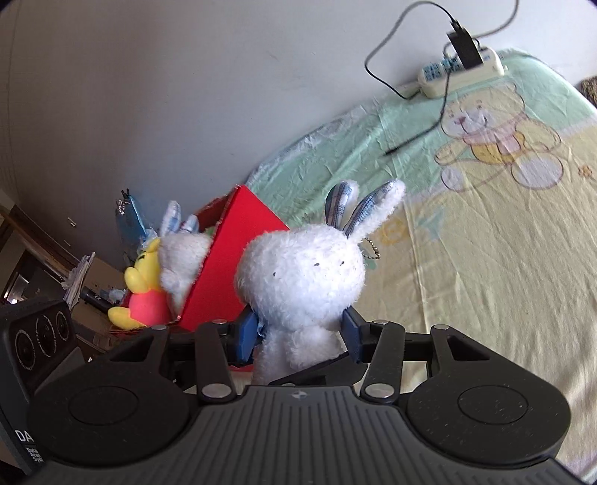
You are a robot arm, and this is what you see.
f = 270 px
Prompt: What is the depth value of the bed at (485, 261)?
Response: 20.6 centimetres.

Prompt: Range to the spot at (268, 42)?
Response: Around 48.5 centimetres.

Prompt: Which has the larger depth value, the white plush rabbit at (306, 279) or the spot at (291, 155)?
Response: The spot at (291, 155) is farther.

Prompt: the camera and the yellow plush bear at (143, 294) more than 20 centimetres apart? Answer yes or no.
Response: Yes.

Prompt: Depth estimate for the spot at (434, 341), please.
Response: Close to 8.0 centimetres.

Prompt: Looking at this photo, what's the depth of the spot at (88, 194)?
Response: I'd say 108.7 centimetres.

